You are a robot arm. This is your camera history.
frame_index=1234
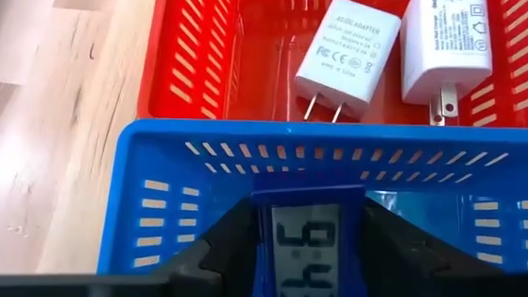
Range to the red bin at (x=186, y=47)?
130 mm

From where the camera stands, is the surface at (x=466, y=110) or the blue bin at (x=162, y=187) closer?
The blue bin at (x=162, y=187)

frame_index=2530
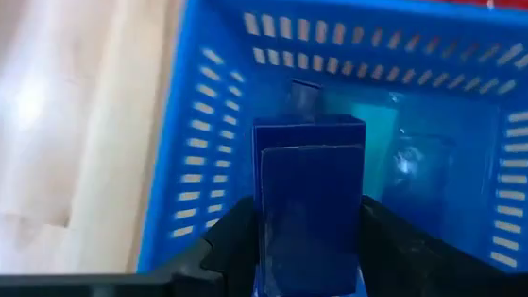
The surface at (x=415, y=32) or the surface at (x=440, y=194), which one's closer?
The surface at (x=415, y=32)

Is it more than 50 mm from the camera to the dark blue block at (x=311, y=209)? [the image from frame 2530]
Yes

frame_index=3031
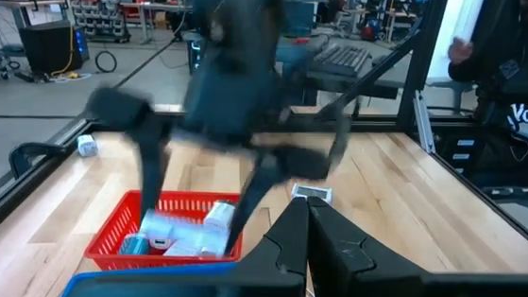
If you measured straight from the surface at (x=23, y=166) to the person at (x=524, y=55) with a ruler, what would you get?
1052 mm

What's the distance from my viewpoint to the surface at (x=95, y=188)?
494 mm

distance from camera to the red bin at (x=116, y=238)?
350 mm

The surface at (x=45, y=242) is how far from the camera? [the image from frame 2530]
172 mm

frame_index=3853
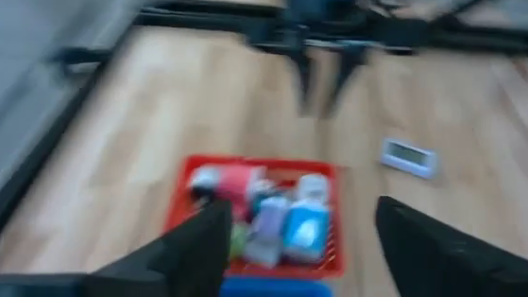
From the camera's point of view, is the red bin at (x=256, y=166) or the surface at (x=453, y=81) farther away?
The surface at (x=453, y=81)

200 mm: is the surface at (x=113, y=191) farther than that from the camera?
Yes

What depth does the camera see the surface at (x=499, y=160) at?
377 mm

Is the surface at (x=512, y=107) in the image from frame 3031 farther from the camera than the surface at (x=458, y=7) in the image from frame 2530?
Yes

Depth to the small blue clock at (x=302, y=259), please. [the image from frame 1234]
94 mm

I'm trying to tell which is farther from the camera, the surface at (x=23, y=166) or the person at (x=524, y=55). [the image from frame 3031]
The person at (x=524, y=55)

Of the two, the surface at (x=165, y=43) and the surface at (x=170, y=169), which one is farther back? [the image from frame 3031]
The surface at (x=165, y=43)

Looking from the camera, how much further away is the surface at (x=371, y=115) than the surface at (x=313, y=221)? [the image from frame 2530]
55 mm

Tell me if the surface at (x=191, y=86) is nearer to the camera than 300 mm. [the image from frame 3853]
No

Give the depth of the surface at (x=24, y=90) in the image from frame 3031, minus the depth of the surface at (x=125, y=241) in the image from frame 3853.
2979 mm

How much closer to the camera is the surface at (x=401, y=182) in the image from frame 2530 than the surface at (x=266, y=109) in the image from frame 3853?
281 mm

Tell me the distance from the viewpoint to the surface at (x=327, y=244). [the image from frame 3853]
253 mm

